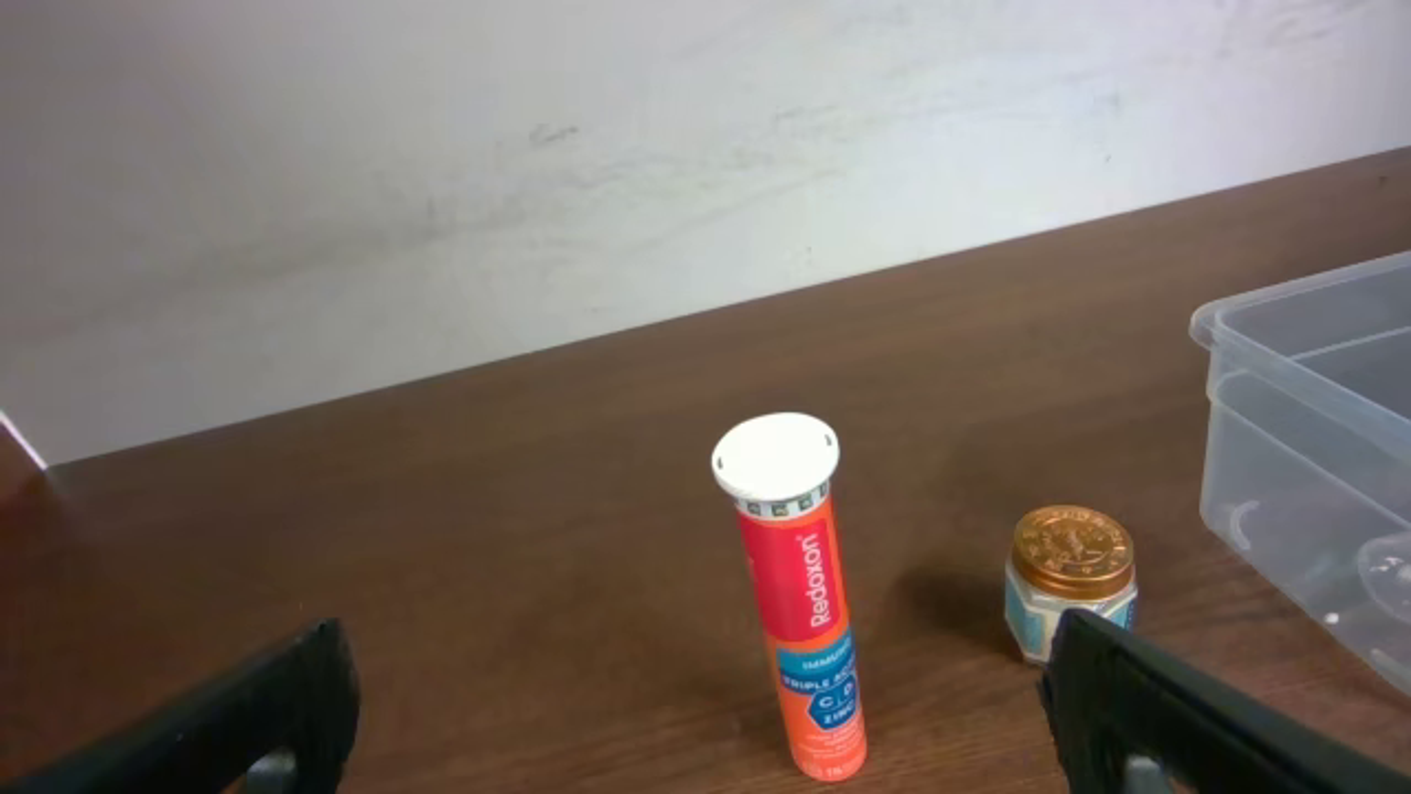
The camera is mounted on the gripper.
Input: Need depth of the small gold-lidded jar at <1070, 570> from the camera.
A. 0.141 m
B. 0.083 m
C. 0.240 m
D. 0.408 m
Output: C
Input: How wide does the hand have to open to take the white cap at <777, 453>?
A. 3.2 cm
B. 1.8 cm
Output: A
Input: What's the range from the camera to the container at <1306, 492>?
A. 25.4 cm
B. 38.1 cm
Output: A
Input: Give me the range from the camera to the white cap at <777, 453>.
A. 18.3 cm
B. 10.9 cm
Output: A
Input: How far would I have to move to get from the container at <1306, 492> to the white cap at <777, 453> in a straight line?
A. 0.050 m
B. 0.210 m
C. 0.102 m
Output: B
